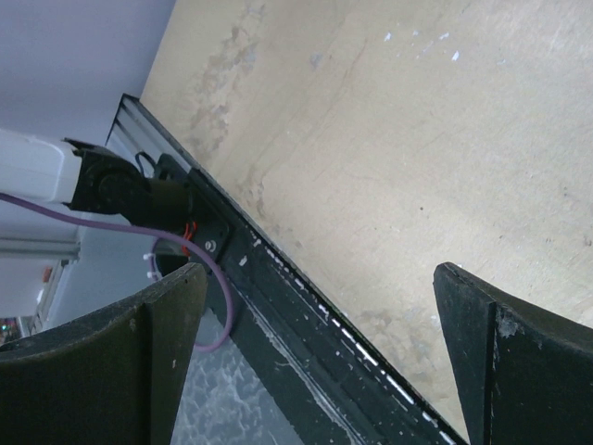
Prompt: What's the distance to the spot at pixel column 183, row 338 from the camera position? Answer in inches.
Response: Estimated at 5.0 in.

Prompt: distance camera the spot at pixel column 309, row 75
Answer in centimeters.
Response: Approximately 41.3 cm.

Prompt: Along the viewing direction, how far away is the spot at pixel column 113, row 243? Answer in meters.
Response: That's 0.672 m.

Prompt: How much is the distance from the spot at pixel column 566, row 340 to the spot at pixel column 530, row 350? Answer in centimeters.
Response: Roughly 0.7 cm in a straight line.

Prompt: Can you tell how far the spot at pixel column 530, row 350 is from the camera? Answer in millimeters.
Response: Close to 77 mm.

